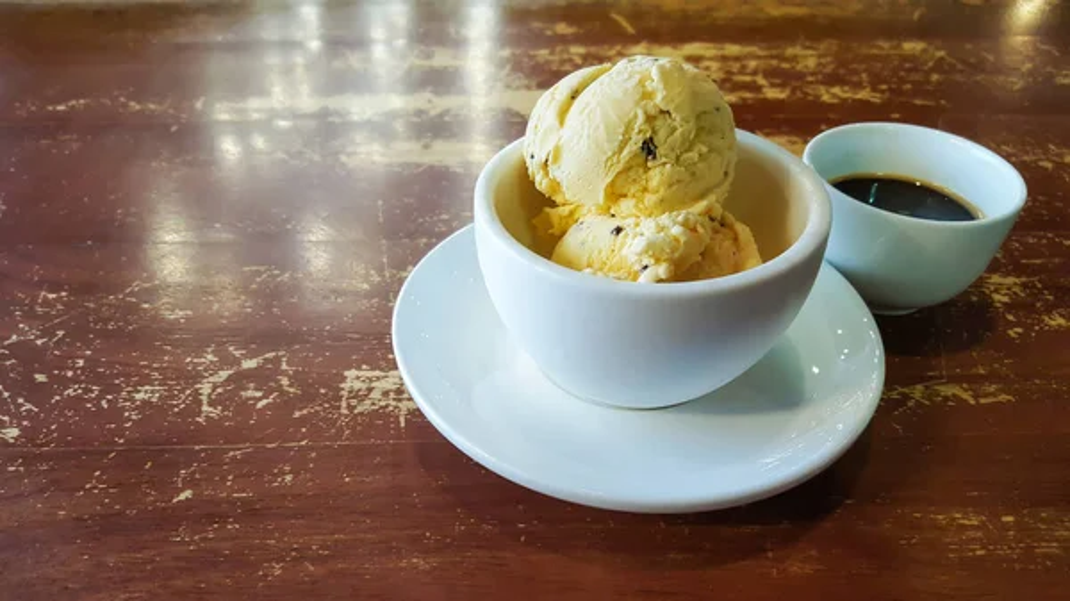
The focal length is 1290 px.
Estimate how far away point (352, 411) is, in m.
0.394
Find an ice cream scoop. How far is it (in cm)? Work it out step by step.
Pixel: (639, 172)
Endpoints: (575, 72), (705, 277)
Size in the image = sqrt((705 - 575)^2 + (277 - 72)^2) = 243 px
Real size: about 7.2 cm
Distance from the camera = focal length * real size / size in the image = 1290 * 7.2 / 243 = 38.2 cm
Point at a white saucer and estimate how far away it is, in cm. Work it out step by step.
Pixel: (635, 441)
Endpoints: (403, 377), (864, 423)
Size in the image = sqrt((864 - 403)^2 + (423 - 377)^2) = 463 px
Real size: about 13.4 cm
Distance from the camera = focal length * real size / size in the image = 1290 * 13.4 / 463 = 37.3 cm
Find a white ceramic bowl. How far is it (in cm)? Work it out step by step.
Pixel: (653, 316)
Endpoints: (496, 309), (817, 266)
Size in the image = sqrt((817 - 496)^2 + (309 - 266)^2) = 324 px
Real size: about 9.0 cm
Distance from the camera = focal length * real size / size in the image = 1290 * 9.0 / 324 = 35.8 cm
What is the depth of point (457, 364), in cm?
39.2
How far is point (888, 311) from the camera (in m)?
0.440
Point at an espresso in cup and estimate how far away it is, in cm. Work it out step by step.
Pixel: (906, 197)
Endpoints: (830, 181), (981, 214)
Size in the image = sqrt((981 - 830)^2 + (214 - 181)^2) = 155 px
Real size: about 5.5 cm
Distance from the camera = focal length * real size / size in the image = 1290 * 5.5 / 155 = 45.8 cm
